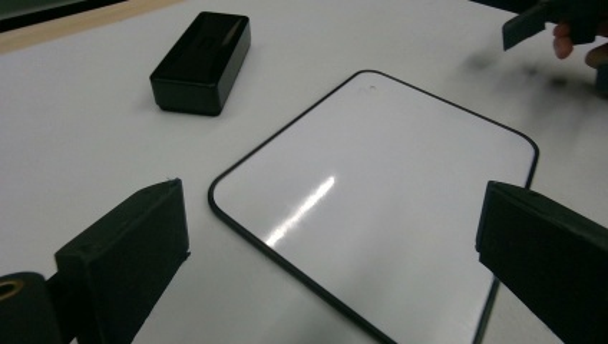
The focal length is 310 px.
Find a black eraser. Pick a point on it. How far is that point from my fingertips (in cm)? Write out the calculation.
Where the fingertips would meet: pixel (330, 192), depth ≈ 11.4 cm
Black eraser: pixel (192, 78), depth ≈ 22.5 cm
Ahead = object depth - fingertip depth = 22.5 - 11.4 = 11.1 cm
Right of the fingertips ≈ -9.0 cm
Down from the fingertips ≈ -7.6 cm
Distance = sqrt(ahead^2 + right^2 + down^2) = sqrt(11.1^2 + (-9.0)^2 + (-7.6)^2) = 16.2 cm
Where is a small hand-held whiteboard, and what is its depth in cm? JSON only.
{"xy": [352, 197], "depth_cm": 19.4}
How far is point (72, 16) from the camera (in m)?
0.333
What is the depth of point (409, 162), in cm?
21.8
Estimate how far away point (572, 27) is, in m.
0.286
